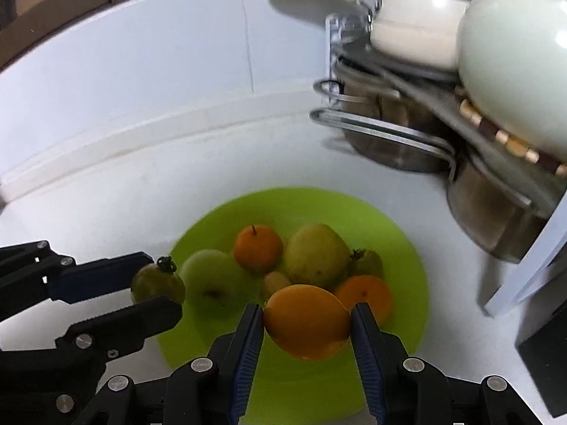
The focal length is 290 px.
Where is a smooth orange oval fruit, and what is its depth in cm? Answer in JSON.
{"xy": [259, 247], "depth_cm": 22.5}
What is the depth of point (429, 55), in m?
0.234
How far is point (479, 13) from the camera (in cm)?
12.6
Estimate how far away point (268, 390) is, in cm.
17.2
